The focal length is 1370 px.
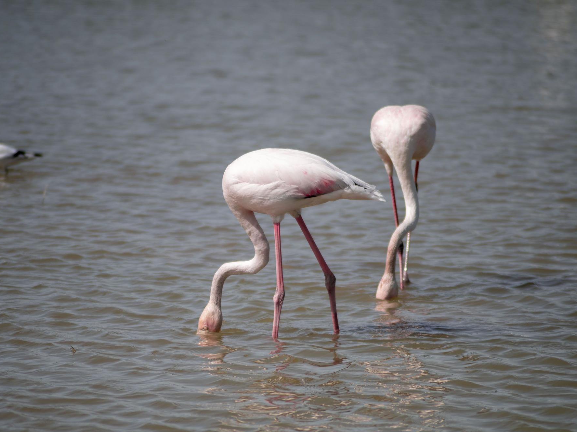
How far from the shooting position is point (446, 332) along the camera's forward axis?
440 inches

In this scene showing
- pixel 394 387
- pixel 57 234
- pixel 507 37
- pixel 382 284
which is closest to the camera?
pixel 394 387

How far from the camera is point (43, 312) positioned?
454 inches

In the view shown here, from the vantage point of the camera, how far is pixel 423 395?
30.0 ft

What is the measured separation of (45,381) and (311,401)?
184 centimetres

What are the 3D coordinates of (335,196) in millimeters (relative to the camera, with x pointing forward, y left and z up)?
(10150, -350, 144)

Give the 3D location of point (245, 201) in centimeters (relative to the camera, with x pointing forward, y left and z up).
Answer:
(1034, 33, 11)

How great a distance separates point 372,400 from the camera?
9.02m

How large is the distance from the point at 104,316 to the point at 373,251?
4.27 meters

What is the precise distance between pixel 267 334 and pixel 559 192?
315 inches

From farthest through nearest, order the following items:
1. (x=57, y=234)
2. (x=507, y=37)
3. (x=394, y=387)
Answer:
(x=507, y=37), (x=57, y=234), (x=394, y=387)

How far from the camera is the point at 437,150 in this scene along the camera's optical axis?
22.2 m

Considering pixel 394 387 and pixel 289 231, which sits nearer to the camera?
pixel 394 387

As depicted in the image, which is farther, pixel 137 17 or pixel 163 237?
pixel 137 17

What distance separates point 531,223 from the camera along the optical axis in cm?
1620

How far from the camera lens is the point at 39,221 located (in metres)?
16.1

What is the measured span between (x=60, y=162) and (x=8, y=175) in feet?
3.07

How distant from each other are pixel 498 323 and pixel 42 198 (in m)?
8.14

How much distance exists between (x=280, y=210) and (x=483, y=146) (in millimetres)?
12484

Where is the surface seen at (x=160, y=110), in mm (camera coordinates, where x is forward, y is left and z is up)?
(26956, 2507, 2079)

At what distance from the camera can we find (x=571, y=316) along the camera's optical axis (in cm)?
1157

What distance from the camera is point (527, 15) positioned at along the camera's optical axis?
154 ft

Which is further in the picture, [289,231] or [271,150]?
[289,231]
